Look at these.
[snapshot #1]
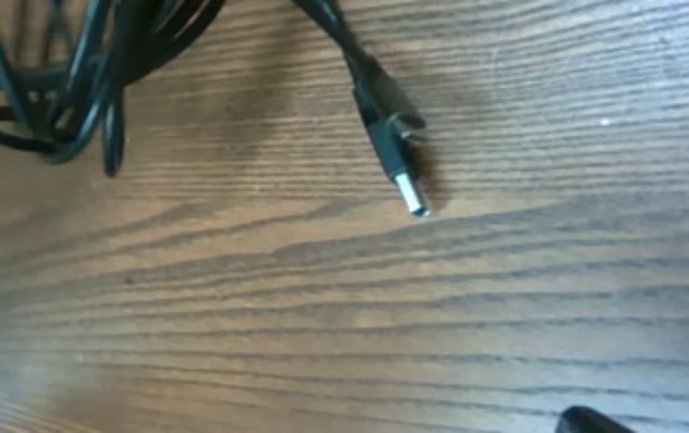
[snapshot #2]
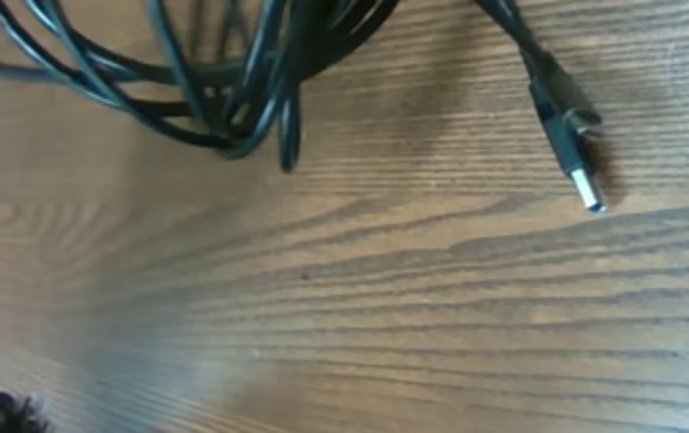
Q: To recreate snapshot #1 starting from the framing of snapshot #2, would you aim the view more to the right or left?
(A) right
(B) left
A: (A) right
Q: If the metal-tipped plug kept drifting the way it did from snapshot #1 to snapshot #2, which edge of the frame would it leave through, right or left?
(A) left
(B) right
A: (B) right
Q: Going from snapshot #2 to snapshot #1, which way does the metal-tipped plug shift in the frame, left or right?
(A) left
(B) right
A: (A) left
